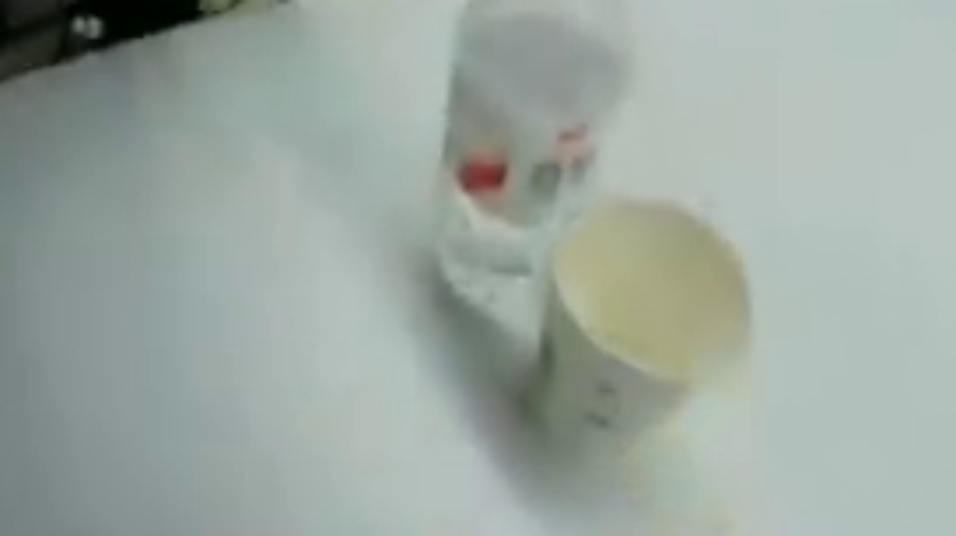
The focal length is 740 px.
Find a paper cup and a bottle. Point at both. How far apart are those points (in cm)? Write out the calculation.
Paper cup: pixel (646, 320), depth ≈ 22.7 cm
Bottle: pixel (537, 75), depth ≈ 22.4 cm
Gap across the image ≈ 8.3 cm
Depth gap = 22.7 − 22.4 = 0.3 cm
Straight-line distance = √(gap across the image² + depth gap²) = √(8.3² + 0.3²) = 8.3 cm
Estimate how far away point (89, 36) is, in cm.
132.1
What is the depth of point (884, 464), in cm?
28.6
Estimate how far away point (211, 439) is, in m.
0.25
